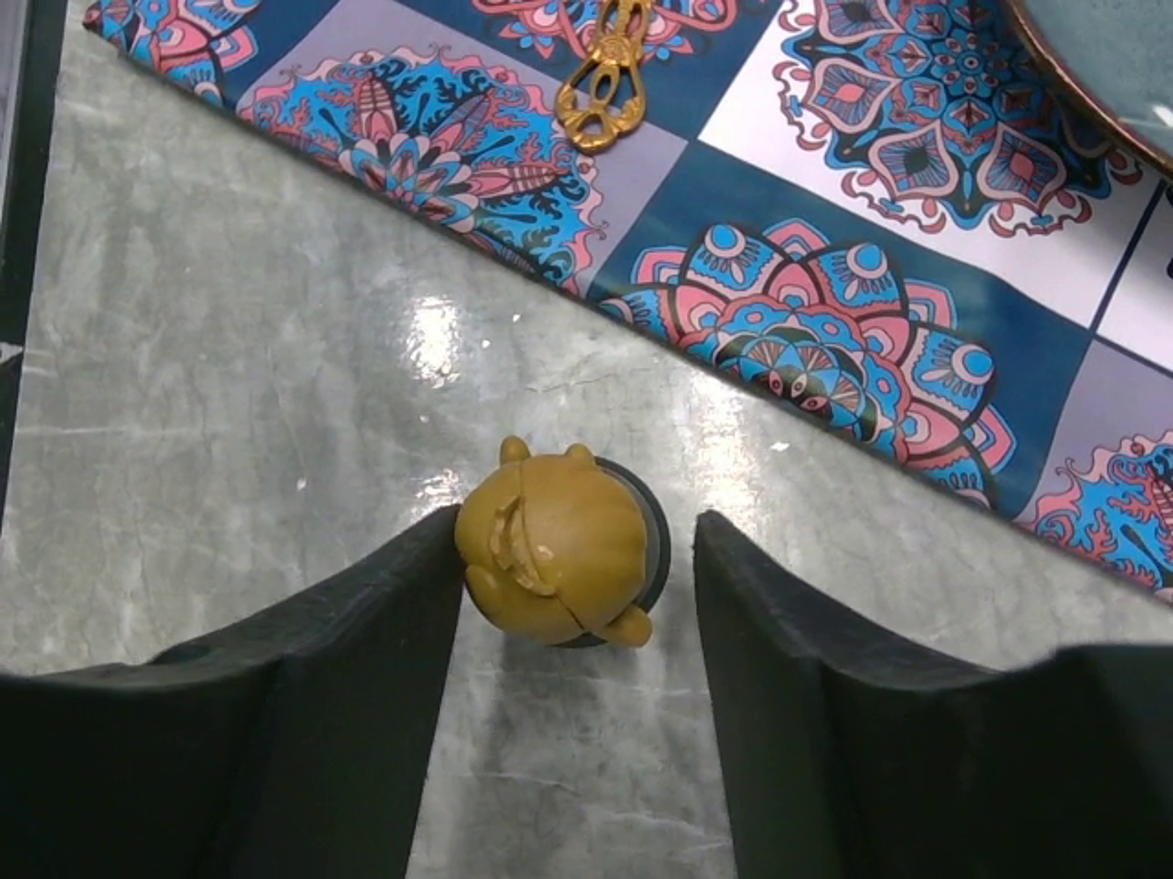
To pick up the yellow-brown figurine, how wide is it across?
~1.3 inches.

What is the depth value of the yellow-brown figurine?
~4.8 inches.

